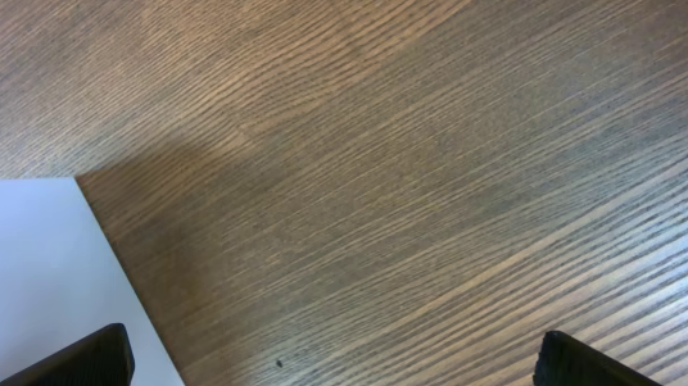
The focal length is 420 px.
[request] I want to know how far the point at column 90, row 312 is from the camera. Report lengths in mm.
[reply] approximately 201mm
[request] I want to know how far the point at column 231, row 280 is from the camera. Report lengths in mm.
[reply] approximately 231mm
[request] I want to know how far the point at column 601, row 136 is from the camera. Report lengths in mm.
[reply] approximately 208mm
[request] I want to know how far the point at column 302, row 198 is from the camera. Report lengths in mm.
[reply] approximately 224mm
